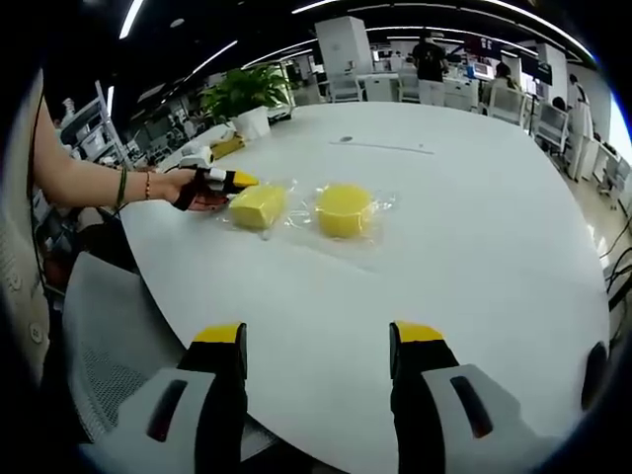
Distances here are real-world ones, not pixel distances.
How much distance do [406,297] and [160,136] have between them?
20.803 feet

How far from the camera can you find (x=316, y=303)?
227 mm

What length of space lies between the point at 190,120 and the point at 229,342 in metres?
6.202

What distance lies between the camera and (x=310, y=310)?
222 millimetres

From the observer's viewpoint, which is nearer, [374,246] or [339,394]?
[339,394]

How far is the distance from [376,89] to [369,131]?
2678 millimetres

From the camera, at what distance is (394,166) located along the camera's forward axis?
0.398 meters

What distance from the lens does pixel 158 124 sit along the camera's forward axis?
384.2cm

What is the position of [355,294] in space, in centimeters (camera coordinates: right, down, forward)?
(4.3, 6.9, 22.3)

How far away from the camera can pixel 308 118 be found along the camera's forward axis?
845 millimetres

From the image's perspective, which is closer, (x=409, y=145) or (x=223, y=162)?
(x=409, y=145)

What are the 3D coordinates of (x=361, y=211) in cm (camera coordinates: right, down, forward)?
(5.9, -2.8, 26.9)

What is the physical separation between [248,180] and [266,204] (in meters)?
0.096

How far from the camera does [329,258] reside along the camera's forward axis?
0.269 m

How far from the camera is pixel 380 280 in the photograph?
22.8 centimetres

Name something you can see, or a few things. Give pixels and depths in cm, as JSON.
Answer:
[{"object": "round yellow block", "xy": [343, 210], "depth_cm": 27.5}, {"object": "square yellow block", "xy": [256, 206], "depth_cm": 32.4}, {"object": "white pot", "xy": [254, 124], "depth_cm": 73.6}, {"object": "big round white table", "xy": [474, 247], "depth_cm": 22.1}]

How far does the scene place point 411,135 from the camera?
19.83 inches

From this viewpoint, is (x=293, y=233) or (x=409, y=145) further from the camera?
(x=409, y=145)
